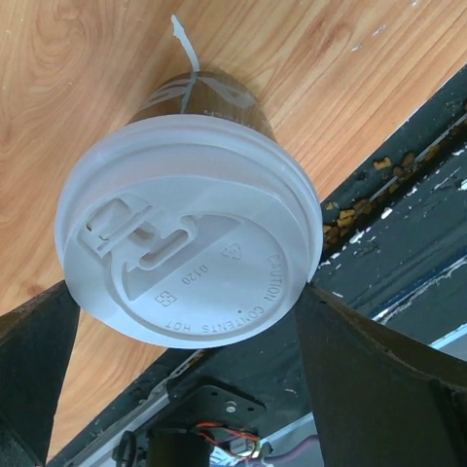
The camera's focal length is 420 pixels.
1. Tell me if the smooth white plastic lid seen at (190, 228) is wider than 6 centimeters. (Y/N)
Y
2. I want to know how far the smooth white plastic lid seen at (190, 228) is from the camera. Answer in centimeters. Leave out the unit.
12.4
